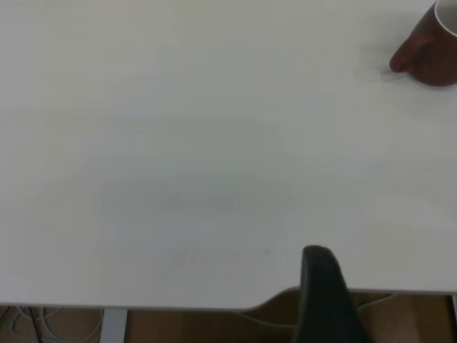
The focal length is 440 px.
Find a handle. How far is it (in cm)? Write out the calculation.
Pixel: (402, 62)
Endpoints: (396, 72), (422, 35)
Span in pixels = √((422 − 396)² + (72 − 35)²) = 45 px
True span ≈ 5.9 cm
Depth = focal length × true span / span in pixels = 440 × 5.9 / 45 = 57.7 cm
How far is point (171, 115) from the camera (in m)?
0.549
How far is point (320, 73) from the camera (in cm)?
59.6
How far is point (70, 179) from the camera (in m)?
0.503
